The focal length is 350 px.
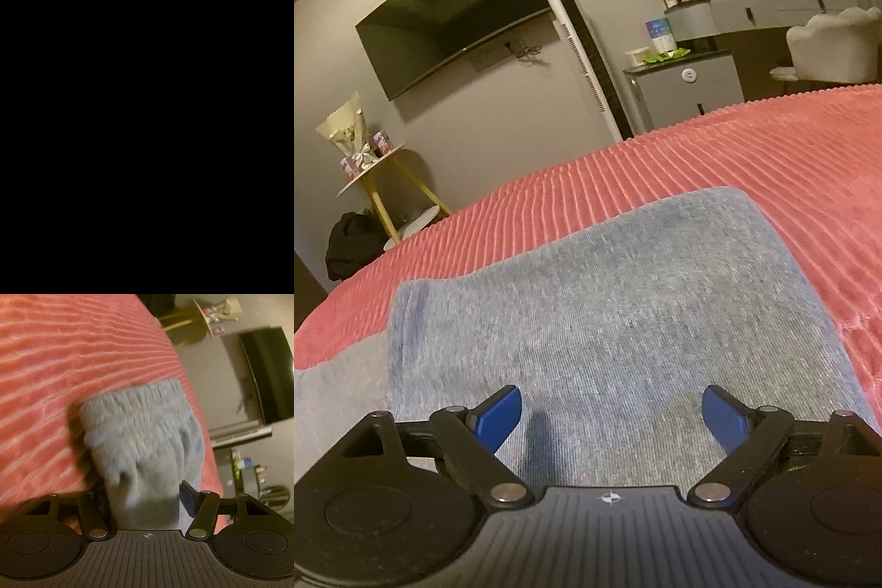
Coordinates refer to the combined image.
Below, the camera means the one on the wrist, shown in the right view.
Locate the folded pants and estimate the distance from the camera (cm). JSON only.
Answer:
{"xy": [606, 292], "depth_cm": 17.6}

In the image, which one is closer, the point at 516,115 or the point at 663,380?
the point at 663,380

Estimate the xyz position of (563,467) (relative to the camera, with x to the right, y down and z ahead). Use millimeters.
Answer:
(-11, 67, 123)

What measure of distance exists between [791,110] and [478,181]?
1751 mm

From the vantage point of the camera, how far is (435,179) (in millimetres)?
1791

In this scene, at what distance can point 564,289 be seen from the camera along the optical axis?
0.621ft

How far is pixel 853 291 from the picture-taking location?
0.143m

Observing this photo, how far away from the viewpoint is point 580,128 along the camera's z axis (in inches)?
66.12

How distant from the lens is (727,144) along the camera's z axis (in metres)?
0.332

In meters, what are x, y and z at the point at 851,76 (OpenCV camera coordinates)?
(0.934, -0.830, 0.805)

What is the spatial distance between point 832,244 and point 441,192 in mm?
2027

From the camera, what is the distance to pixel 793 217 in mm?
203

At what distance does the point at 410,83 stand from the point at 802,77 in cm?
177.7

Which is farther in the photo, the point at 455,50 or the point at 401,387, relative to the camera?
the point at 455,50

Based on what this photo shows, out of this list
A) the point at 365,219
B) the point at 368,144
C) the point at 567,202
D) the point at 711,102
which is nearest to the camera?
the point at 567,202

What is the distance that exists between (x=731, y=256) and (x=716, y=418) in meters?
0.097

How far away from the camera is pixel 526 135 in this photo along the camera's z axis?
66.63 inches

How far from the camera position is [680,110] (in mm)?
1187
